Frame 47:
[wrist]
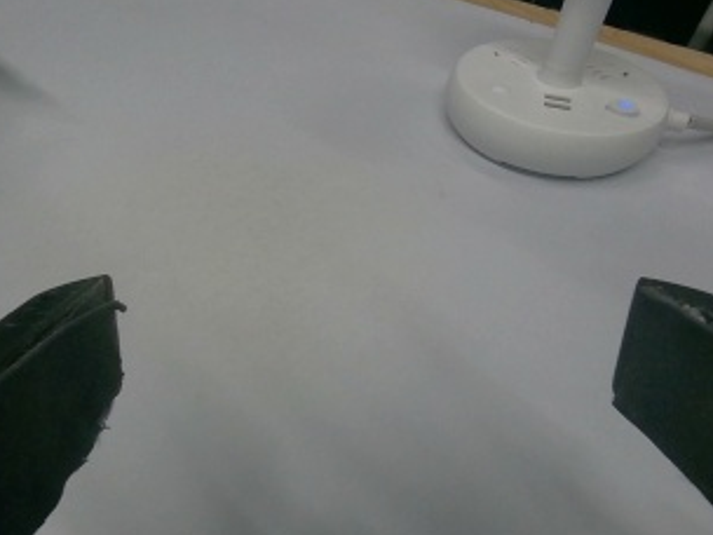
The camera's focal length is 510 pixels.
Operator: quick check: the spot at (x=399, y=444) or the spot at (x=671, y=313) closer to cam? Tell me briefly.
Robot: The spot at (x=671, y=313), I think.
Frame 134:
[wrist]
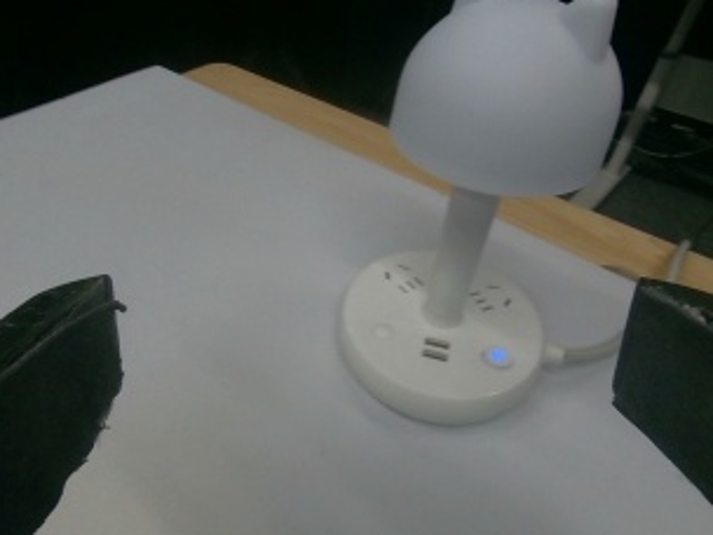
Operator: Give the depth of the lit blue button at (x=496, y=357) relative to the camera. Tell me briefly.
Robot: 28.0 cm or so.
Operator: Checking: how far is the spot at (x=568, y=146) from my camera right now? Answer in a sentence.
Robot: I'd estimate 19.0 cm.
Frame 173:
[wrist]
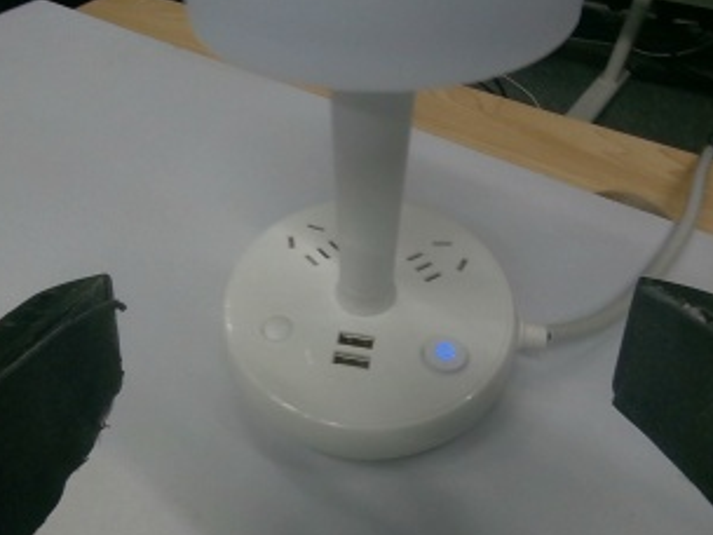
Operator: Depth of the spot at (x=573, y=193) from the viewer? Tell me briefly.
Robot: Around 29.3 cm.
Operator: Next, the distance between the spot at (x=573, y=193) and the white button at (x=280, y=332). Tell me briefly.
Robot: Around 19.1 cm, point to point.
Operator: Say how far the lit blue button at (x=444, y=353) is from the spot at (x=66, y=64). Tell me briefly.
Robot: Straight line: 38.6 cm.
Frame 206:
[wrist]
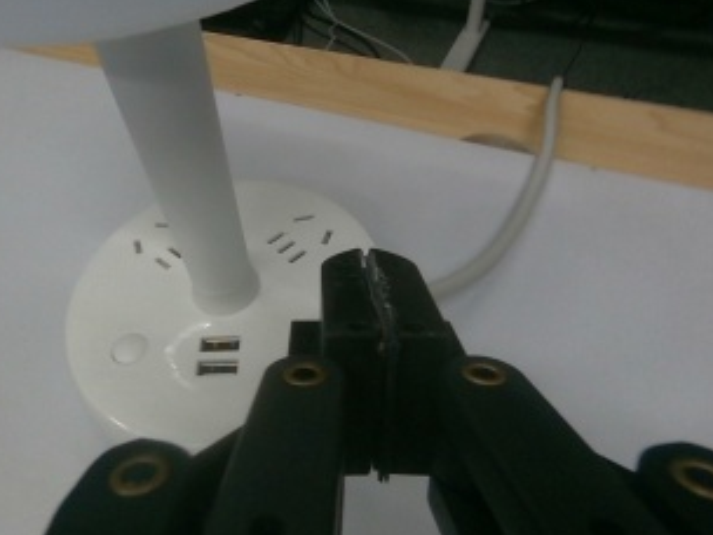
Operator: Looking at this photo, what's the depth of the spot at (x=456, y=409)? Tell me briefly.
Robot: Close to 6.8 cm.
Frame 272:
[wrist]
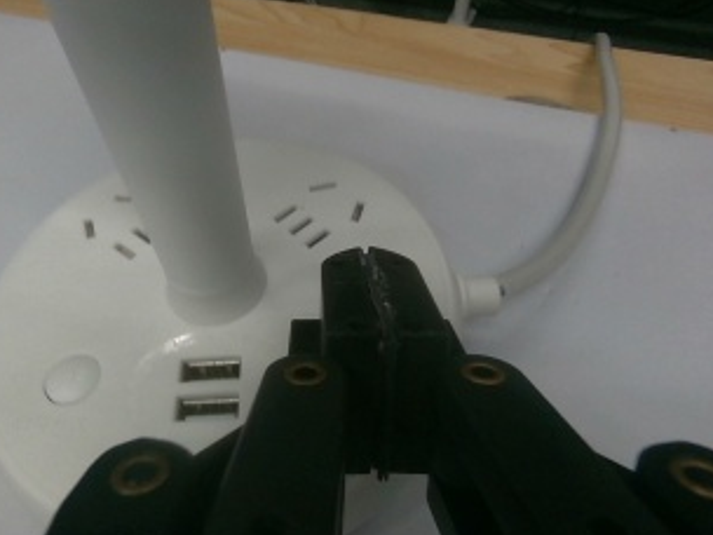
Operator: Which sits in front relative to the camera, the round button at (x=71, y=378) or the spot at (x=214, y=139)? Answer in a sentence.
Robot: The spot at (x=214, y=139) is the nearer one.
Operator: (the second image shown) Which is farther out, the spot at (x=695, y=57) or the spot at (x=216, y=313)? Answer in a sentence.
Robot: That's the spot at (x=695, y=57).
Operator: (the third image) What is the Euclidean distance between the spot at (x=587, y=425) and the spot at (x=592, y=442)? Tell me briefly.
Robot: approx 0.6 cm
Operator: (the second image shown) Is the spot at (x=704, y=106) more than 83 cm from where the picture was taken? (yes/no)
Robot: yes
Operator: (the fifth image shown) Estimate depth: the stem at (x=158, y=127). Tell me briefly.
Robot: Maybe 7.7 cm.
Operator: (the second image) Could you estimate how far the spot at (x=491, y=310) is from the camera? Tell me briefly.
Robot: Maybe 30.8 cm.
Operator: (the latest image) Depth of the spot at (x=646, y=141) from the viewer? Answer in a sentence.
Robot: It's roughly 21.2 cm from the lens.
